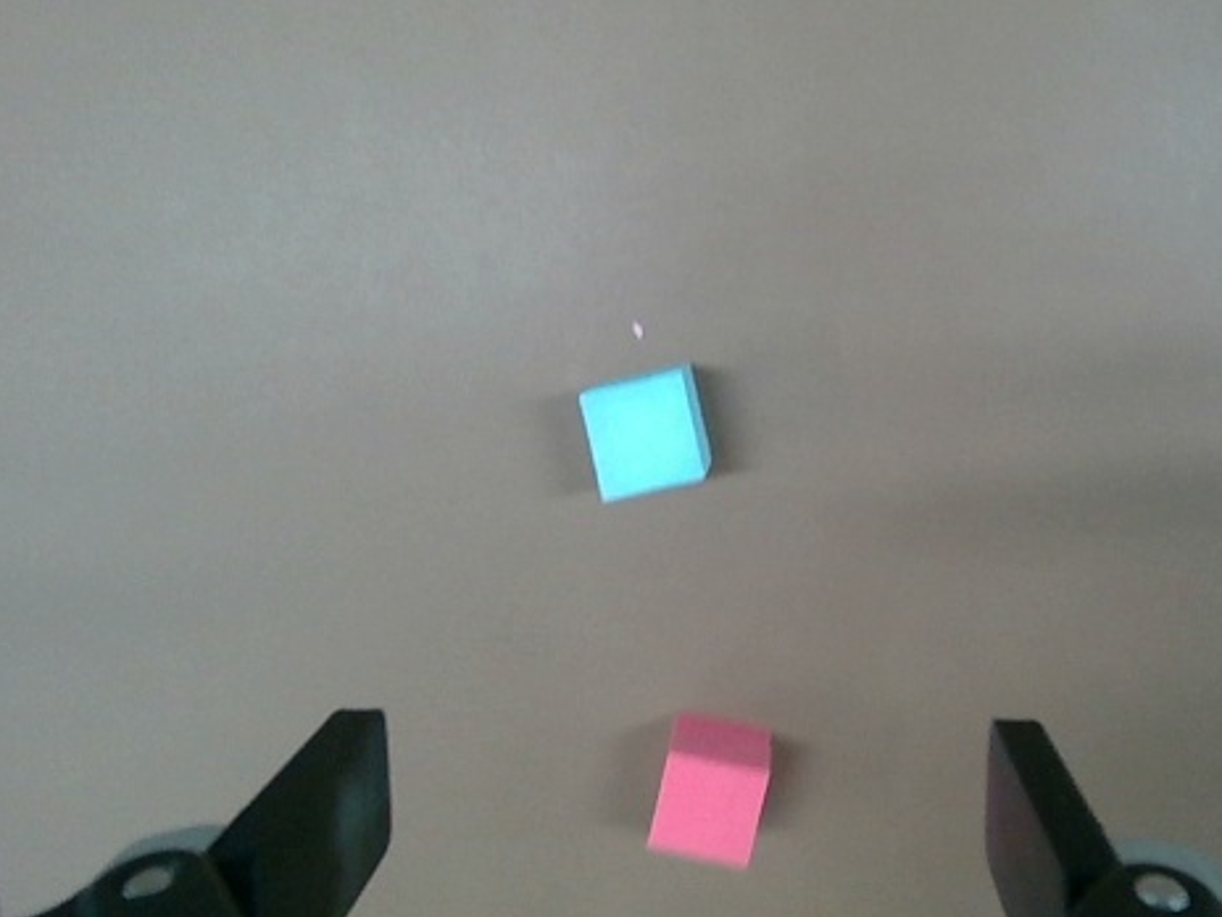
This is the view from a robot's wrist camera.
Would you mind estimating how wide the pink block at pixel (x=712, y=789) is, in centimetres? 6.0 cm.
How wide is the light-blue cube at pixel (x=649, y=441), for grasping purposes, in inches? 2.5 in.
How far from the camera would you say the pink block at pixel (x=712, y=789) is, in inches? 23.3 in.
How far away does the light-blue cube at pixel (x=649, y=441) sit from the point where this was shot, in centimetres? 56.7 cm.
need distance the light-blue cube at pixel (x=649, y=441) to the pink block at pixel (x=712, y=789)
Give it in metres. 0.208 m.
